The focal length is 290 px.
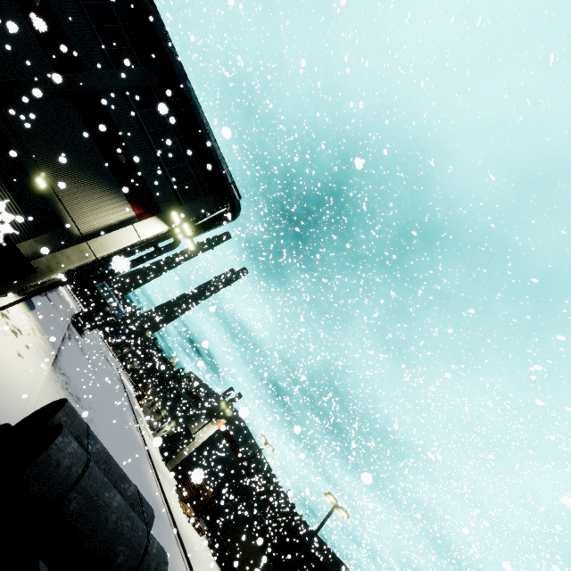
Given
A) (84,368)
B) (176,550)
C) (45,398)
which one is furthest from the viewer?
(84,368)

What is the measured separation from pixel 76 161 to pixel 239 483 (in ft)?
147

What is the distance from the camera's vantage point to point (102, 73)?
623 inches

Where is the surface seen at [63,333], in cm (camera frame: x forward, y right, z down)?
(2691, -2089, 450)

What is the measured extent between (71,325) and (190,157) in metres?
32.4

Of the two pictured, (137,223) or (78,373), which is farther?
(78,373)

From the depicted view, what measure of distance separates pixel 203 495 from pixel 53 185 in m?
32.9

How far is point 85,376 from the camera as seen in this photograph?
25.6 m

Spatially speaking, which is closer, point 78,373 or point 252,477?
point 78,373

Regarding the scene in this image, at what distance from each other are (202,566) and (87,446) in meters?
25.9

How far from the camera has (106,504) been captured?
126 inches

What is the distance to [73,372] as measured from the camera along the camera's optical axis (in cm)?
2250

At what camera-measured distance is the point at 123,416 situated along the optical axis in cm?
3177

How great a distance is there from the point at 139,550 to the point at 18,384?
38.6ft

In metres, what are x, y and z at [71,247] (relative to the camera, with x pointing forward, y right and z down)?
(15.13, -11.33, -2.01)

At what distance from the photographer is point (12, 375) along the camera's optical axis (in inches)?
440

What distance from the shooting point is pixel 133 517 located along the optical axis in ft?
11.5

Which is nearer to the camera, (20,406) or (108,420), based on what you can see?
(20,406)

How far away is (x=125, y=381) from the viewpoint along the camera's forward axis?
5778 cm

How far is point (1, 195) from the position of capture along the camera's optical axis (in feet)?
45.9

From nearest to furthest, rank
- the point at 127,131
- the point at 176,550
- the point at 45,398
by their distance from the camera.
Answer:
1. the point at 45,398
2. the point at 127,131
3. the point at 176,550

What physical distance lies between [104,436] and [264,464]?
31.6 meters

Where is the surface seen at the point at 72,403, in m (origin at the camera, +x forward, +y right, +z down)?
(17.31, -12.90, 7.17)
